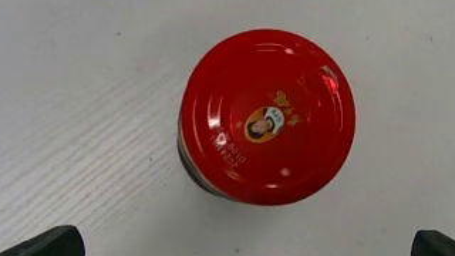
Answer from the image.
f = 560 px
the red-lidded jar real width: 6.2 cm
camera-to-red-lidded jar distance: 19.7 cm
